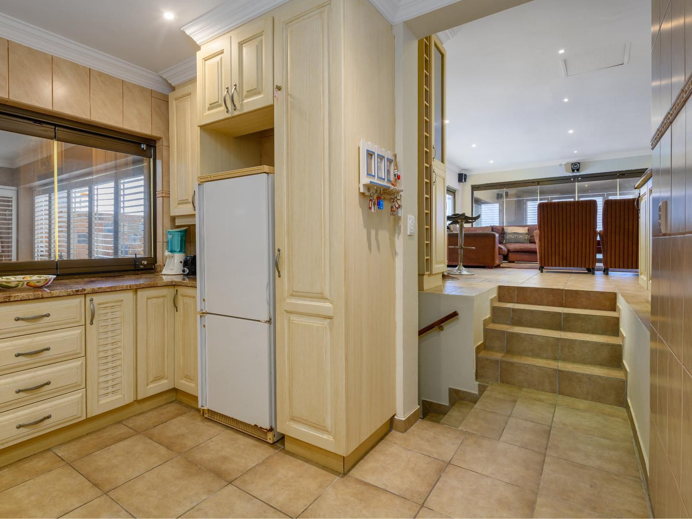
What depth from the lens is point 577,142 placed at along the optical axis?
7316mm

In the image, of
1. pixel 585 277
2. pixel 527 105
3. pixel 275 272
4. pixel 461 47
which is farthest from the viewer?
pixel 527 105

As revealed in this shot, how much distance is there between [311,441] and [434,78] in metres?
3.11

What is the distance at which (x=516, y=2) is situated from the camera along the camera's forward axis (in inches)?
75.7

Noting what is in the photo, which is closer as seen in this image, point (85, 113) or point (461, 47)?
point (85, 113)

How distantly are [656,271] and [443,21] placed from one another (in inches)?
69.1

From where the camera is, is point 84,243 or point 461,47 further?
point 461,47

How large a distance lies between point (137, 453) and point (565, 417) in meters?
2.54

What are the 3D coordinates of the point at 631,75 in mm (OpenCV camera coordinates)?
(3450, -2220, 4426)

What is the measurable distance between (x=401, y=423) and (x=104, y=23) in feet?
10.3

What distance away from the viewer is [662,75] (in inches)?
45.9

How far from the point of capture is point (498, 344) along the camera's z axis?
3.05 m

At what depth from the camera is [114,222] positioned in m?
3.02

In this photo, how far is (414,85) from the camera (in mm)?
2352

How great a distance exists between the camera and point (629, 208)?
4422 mm

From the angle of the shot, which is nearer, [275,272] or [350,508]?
[350,508]

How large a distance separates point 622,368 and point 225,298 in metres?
2.76

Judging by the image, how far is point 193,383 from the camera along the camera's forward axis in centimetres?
256

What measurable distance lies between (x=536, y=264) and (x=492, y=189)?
3.31m

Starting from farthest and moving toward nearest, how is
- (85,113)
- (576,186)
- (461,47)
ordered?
1. (576,186)
2. (461,47)
3. (85,113)

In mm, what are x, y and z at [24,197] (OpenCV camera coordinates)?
(-2234, -431, 2545)

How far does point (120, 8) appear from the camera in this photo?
7.29ft

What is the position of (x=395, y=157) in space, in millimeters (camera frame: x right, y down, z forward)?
(286, -589, 2119)
